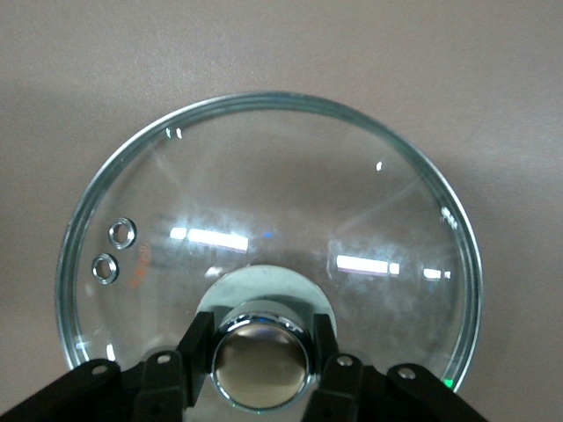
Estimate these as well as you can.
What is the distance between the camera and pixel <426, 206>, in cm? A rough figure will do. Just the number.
19
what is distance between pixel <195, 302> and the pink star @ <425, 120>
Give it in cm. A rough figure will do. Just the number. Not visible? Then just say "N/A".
N/A
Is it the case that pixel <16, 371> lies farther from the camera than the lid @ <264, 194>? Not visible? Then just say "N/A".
Yes
